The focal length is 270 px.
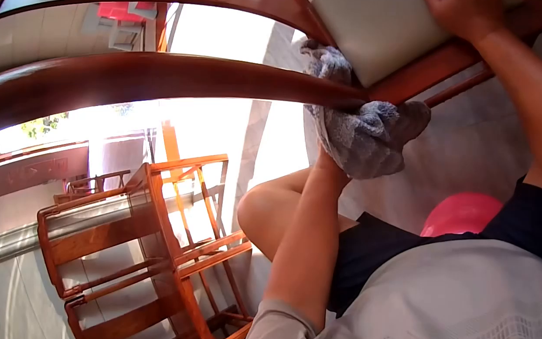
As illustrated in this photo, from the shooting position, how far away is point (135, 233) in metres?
1.274

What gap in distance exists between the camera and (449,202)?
0.673m

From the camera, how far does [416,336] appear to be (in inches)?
7.60

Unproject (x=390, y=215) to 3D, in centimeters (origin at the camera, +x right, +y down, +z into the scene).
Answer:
(39.4, 15.0, 82.2)

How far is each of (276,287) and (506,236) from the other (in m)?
0.358

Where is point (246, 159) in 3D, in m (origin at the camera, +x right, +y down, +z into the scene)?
(-0.112, -0.048, 1.246)

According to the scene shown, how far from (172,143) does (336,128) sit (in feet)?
5.015

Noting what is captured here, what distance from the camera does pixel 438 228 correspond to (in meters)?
0.583

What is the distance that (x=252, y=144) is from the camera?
47.94 inches

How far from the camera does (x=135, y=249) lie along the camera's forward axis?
50.65 inches

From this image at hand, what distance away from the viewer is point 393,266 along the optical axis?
0.333 metres

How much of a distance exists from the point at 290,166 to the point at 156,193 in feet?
1.877

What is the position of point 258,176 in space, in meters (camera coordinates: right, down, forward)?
(-0.054, 0.031, 1.192)

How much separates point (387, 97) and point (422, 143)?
0.446 metres

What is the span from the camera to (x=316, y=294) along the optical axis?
13.91 inches

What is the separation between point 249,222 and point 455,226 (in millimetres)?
512

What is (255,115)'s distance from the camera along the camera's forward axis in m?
1.173
